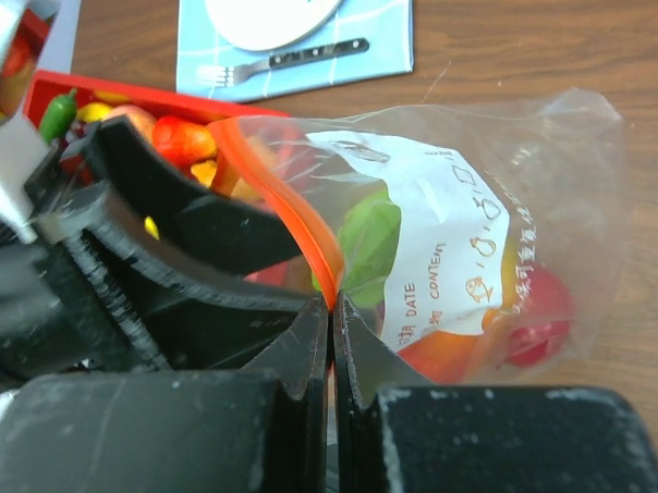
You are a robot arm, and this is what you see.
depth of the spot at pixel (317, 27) 46.5 centimetres
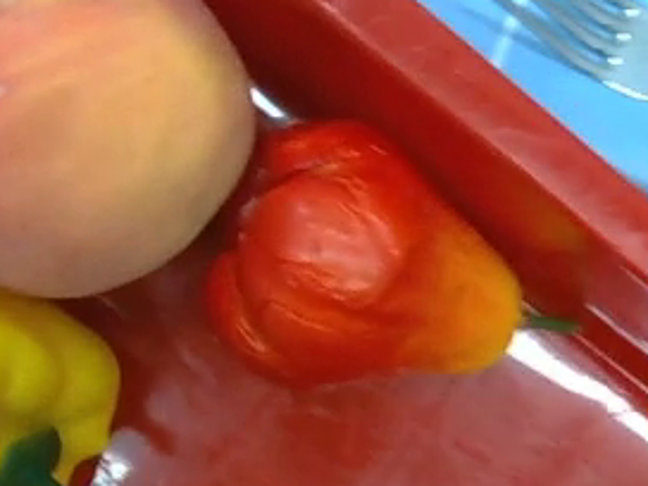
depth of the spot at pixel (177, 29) 18.8 centimetres
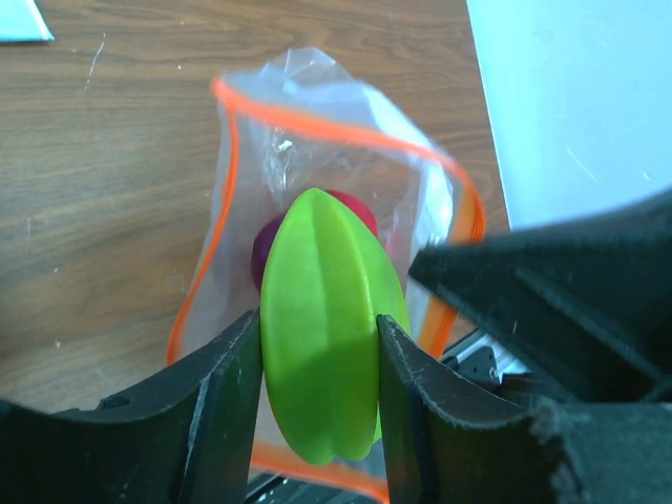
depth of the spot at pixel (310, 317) 13.1 centimetres
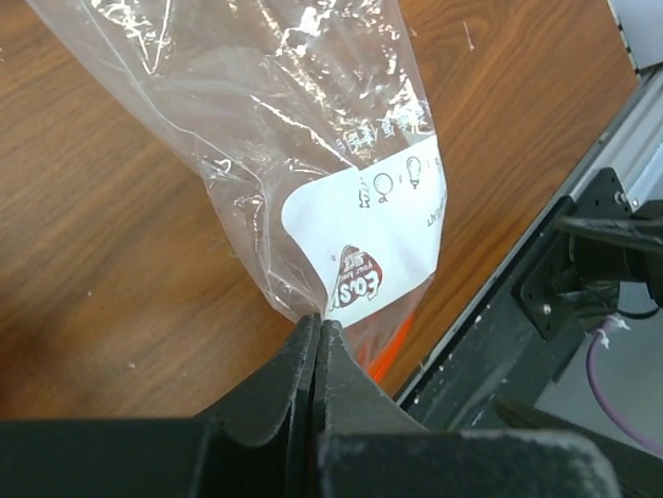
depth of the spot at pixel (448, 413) 38.9 centimetres
